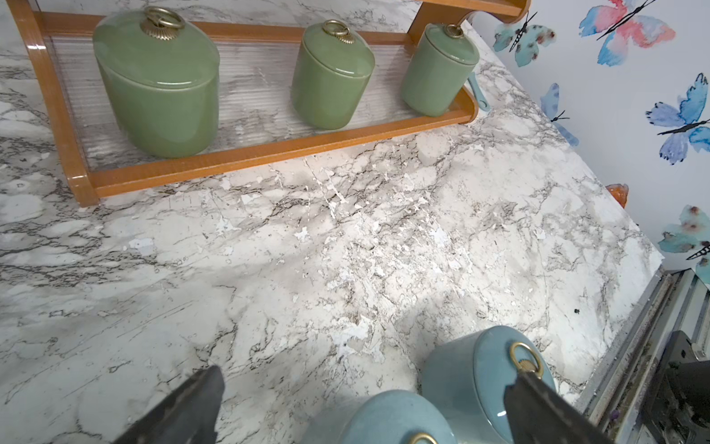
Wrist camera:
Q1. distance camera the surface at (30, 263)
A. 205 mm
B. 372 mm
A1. A

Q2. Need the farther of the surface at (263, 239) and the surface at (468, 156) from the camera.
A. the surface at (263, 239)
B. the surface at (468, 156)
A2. B

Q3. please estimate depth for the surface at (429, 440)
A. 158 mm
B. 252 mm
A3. A

